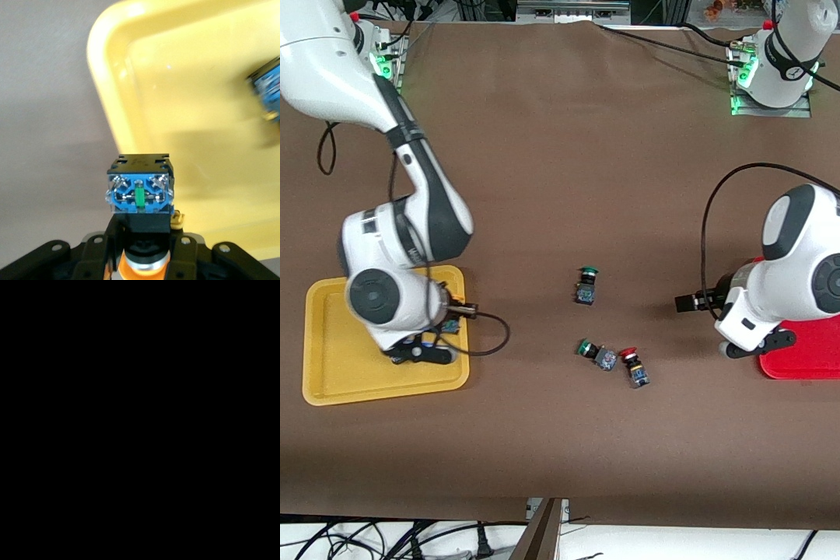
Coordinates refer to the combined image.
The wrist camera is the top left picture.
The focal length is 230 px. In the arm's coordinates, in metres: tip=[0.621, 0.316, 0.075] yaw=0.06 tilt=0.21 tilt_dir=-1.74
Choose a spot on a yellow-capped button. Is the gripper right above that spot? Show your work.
Yellow-capped button: pixel (140, 195)
Where the gripper would land: (148, 222)
Gap right in the picture: about 0.001 m
Gap up in the picture: about 0.042 m
Picture right, in the arm's axes = (cos(yaw), sin(yaw)) = (cos(0.06), sin(0.06)) = (0.998, 0.060)
Picture up, in the arm's axes = (-sin(yaw), cos(yaw)) = (-0.060, 0.998)
Move = gap right * picture right + gap up * picture up = 0.001 * (0.998, 0.060) + 0.042 * (-0.060, 0.998) = (-0.002, 0.042) m
Target = tip + move = (0.621, 0.316) + (-0.002, 0.042) = (0.619, 0.358) m
Length of the move = sqrt((-0.002)^2 + 0.042^2) = 0.042 m
Lined up (within 0.02 m)? 0.042 >= 0.02, so no
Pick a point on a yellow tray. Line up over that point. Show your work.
Yellow tray: pixel (209, 169)
Where the gripper would land: (148, 222)
Gap right in the picture: about 0.055 m
Gap up in the picture: about 0.006 m
Picture right, in the arm's axes = (cos(yaw), sin(yaw)) = (cos(0.06), sin(0.06)) = (0.998, 0.060)
Picture up, in the arm's axes = (-sin(yaw), cos(yaw)) = (-0.060, 0.998)
Move = gap right * picture right + gap up * picture up = 0.055 * (0.998, 0.060) + 0.006 * (-0.060, 0.998) = (0.055, 0.009) m
Target = tip + move = (0.621, 0.316) + (0.055, 0.009) = (0.676, 0.325) m
Length of the move = sqrt(0.055^2 + 0.009^2) = 0.056 m
Lined up before the move (within 0.02 m)? 0.056 >= 0.02, so no
